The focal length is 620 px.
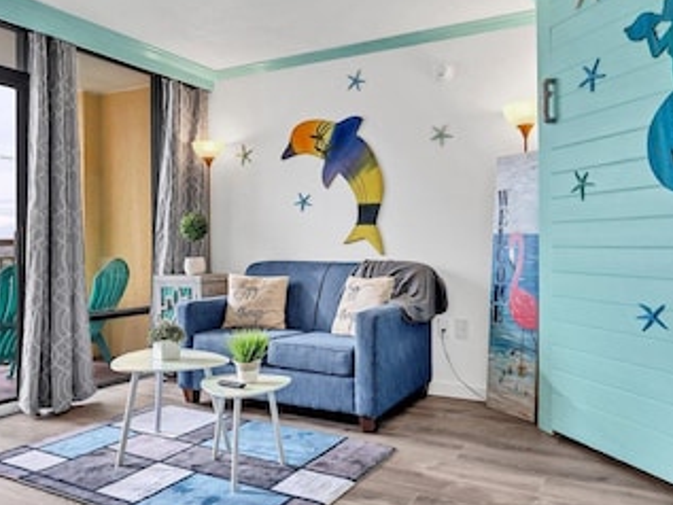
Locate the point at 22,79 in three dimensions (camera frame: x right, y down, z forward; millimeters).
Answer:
(-1873, -1031, 3589)

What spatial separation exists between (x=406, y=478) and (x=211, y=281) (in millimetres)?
2280

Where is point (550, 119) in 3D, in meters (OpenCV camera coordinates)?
(1.09, -0.68, 3.19)

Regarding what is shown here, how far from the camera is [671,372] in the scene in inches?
99.9

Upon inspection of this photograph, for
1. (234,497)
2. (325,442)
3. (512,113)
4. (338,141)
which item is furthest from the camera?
(338,141)

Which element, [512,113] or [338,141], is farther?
[338,141]

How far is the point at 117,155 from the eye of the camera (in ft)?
17.3

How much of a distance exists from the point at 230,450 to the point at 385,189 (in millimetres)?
2080

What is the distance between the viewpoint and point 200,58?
15.2ft

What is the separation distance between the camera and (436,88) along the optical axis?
4.09 m

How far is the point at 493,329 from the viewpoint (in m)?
3.78

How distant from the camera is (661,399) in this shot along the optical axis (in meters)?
2.59

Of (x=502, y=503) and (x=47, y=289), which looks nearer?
(x=502, y=503)

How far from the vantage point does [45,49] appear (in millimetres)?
3643

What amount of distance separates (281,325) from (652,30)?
2.64 meters

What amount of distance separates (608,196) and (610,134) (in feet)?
0.91

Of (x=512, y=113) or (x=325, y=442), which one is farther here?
(x=512, y=113)

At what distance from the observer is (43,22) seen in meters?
3.57

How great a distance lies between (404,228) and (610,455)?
6.20 ft

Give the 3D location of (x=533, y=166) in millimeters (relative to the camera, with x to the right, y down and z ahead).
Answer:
(1106, -488, 3522)

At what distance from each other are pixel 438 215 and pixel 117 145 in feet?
9.55

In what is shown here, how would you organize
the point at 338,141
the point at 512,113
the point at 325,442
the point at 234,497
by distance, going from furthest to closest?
the point at 338,141
the point at 512,113
the point at 325,442
the point at 234,497

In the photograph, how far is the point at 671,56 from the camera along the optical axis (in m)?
2.51
